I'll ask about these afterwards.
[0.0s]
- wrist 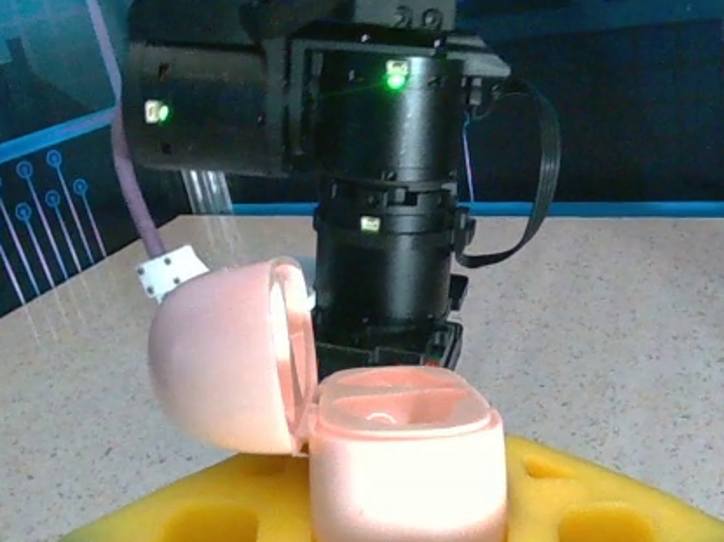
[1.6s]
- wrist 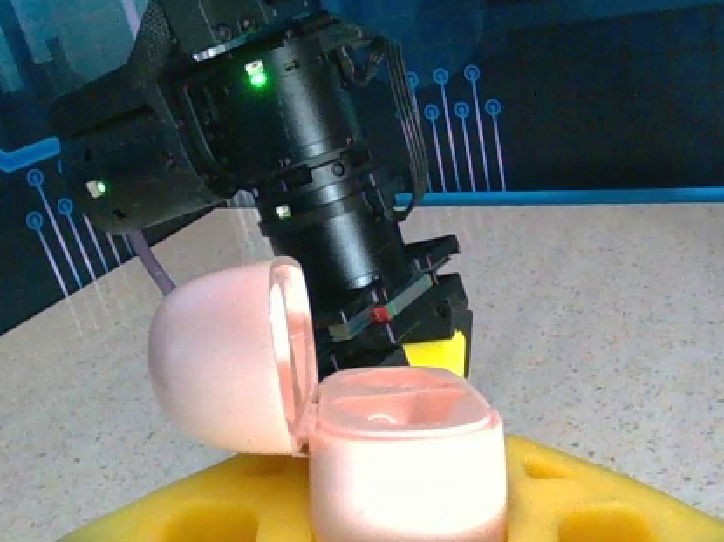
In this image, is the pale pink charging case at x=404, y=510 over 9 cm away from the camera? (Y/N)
N

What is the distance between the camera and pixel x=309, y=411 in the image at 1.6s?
7.4 cm

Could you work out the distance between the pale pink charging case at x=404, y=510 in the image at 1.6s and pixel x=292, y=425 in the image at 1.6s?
1.4 cm

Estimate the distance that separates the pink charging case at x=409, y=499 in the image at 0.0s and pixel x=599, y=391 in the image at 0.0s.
37.1 cm

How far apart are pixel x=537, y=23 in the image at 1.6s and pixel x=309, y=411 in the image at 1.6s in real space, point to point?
65.9 cm

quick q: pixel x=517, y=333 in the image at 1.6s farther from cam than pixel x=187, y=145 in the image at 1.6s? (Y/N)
Y

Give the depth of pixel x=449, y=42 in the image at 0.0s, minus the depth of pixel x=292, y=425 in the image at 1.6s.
17.8 cm

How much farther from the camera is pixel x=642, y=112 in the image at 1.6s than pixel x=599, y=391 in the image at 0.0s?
23.8 cm

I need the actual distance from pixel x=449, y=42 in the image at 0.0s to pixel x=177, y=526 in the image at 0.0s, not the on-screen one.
21.5 cm

